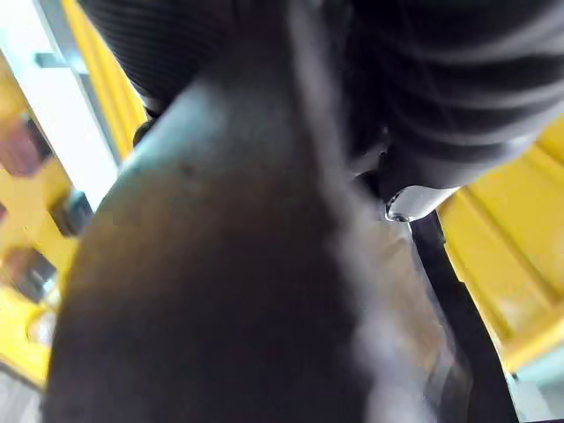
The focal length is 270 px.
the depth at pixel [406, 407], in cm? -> 7.0 centimetres
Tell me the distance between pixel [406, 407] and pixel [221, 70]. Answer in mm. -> 98 millimetres
